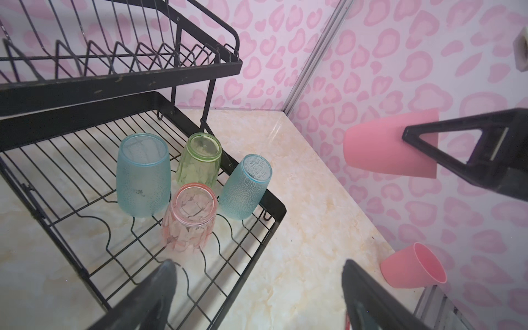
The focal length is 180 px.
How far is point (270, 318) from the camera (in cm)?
30.9
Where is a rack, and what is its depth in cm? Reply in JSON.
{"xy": [59, 145], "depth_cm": 33.3}
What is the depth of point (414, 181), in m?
0.538
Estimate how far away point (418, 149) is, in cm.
20.9
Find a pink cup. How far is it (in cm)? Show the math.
Location: (411, 268)
Endpoints: (388, 283), (437, 259)
Size in pixels = √((437 − 388)² + (283 − 259)²) = 55 px
Real size ≈ 12.2 cm
Depth = focal length × real size ÷ size in pixels = 180 × 12.2 ÷ 55 = 39.9 cm
